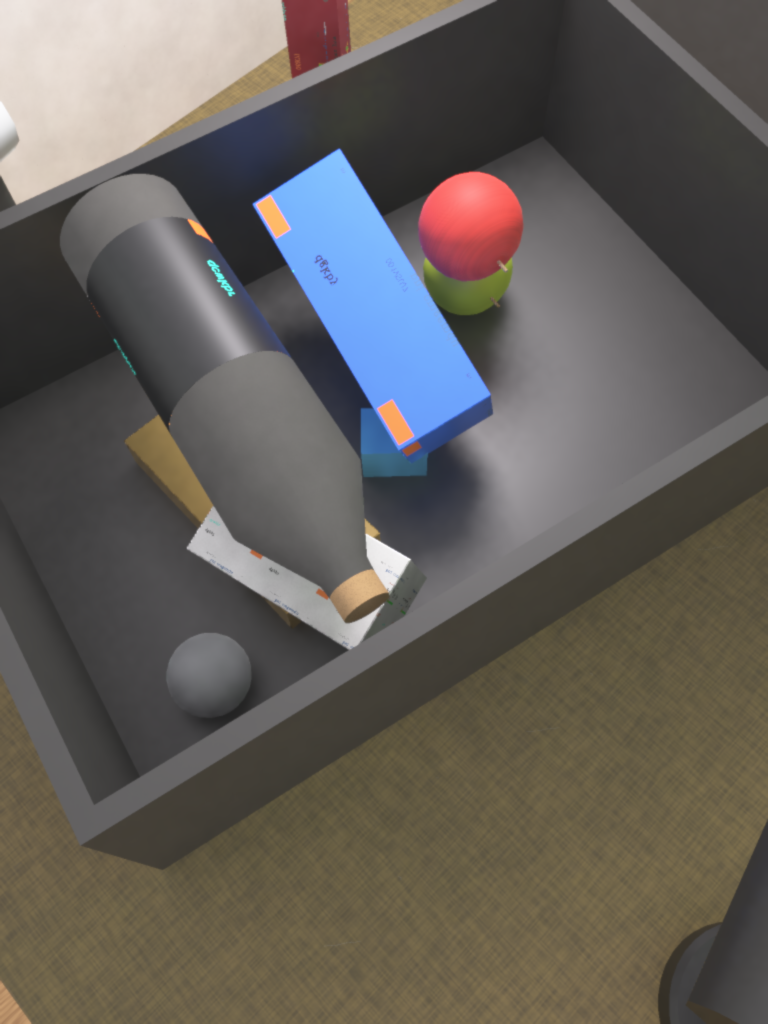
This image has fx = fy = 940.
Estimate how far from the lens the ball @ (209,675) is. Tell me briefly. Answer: Approximately 60.8 centimetres.
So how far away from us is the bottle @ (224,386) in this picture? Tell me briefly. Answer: It's about 53.2 centimetres away.
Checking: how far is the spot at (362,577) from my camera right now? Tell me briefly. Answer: Looks like 52.0 centimetres.
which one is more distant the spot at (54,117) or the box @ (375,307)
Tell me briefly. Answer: It would be the spot at (54,117).
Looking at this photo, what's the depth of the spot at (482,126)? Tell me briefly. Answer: I'd say 81.3 centimetres.
